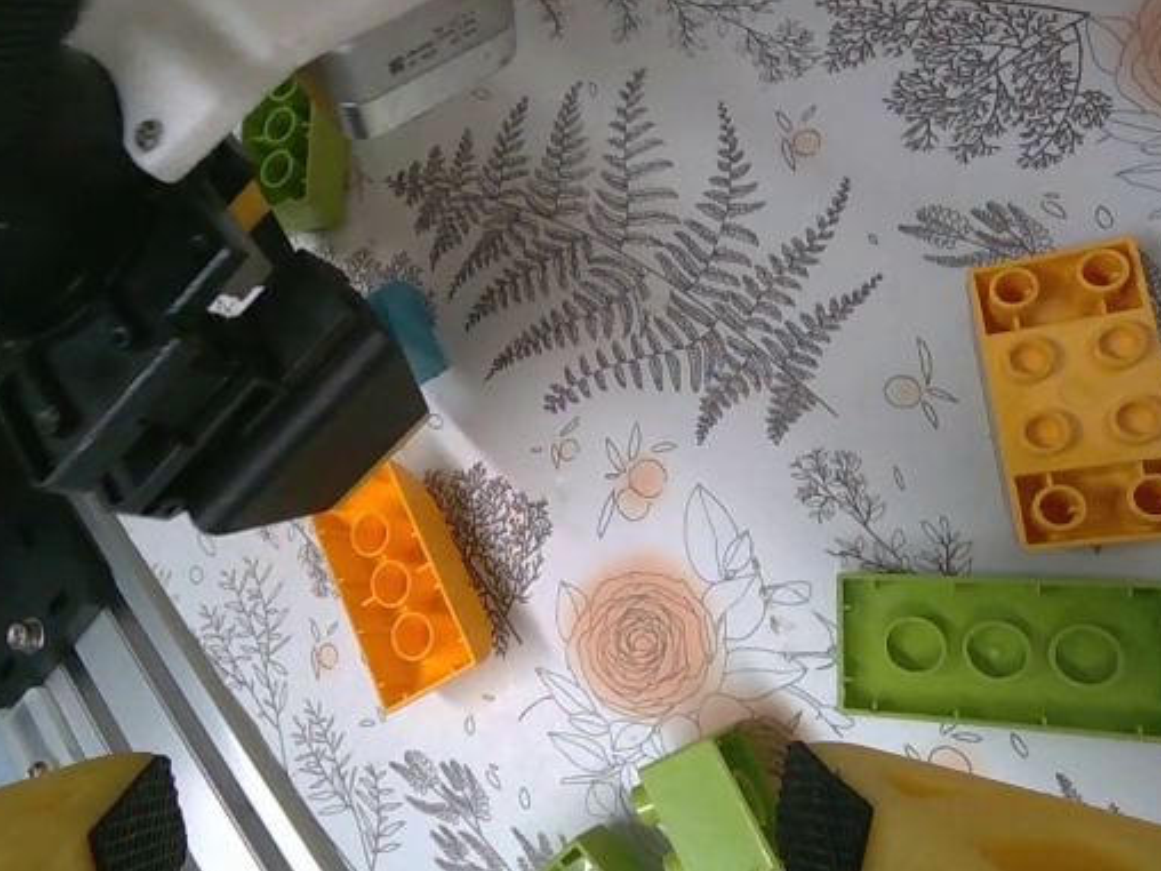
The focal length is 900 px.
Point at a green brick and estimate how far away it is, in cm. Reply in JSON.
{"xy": [1027, 654], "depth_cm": 18.8}
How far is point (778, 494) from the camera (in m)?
0.227
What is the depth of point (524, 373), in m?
0.266
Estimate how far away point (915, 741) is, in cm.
20.3
